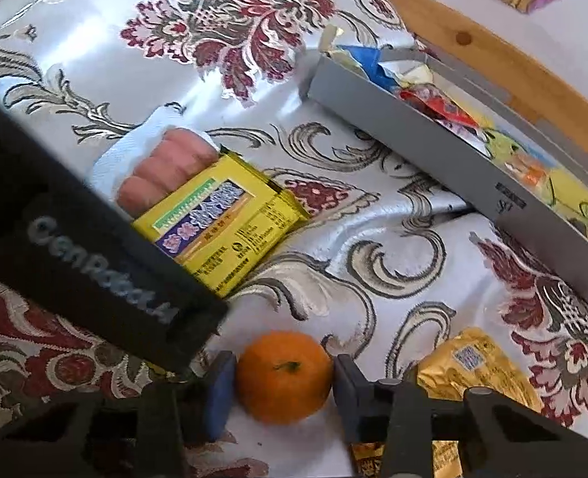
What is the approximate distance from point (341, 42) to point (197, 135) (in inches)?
7.63

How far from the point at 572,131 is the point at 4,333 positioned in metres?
0.551

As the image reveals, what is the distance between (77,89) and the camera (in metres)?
0.221

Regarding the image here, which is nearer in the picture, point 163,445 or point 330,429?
point 163,445

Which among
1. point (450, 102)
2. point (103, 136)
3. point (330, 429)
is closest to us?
point (330, 429)

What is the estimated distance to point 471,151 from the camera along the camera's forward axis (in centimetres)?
25.2

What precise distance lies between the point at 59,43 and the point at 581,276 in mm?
371

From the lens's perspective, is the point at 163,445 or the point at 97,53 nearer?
the point at 163,445

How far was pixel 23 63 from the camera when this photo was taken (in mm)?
184

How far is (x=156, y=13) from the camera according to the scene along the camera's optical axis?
10.73 inches

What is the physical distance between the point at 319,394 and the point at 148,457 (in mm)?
86

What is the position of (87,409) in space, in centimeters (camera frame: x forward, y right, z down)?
(7.5, -4.4, 3.5)

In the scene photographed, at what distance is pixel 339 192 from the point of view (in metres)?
0.230

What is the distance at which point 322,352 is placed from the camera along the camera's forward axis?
0.143 meters

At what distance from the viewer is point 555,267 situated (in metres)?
0.246

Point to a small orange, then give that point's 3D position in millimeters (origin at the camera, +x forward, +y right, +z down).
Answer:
(284, 371), at (134, -3, 44)

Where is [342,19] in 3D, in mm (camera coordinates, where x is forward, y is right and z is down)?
(357, 47, -209)

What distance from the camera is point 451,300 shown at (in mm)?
204

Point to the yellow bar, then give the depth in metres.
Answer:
(219,220), 0.187 metres
